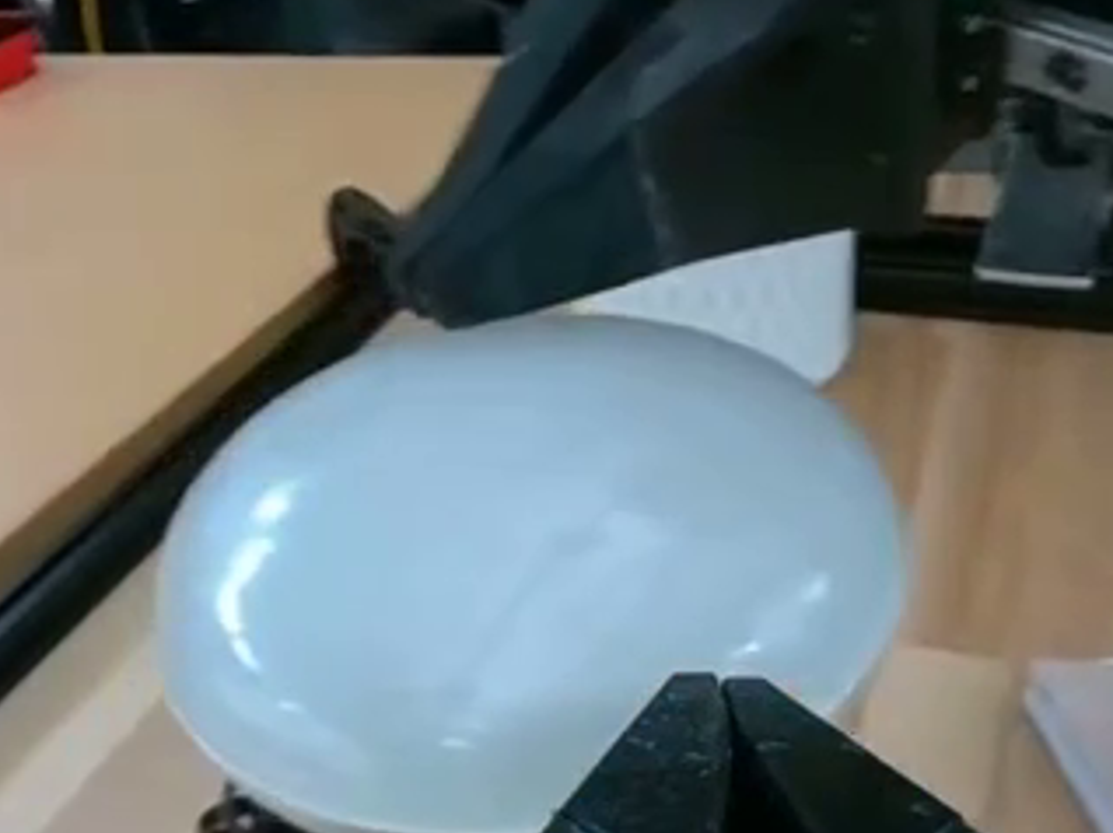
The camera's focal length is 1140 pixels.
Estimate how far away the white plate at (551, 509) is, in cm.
15.6
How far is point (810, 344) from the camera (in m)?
0.46
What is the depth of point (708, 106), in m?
0.15
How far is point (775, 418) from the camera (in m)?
0.16
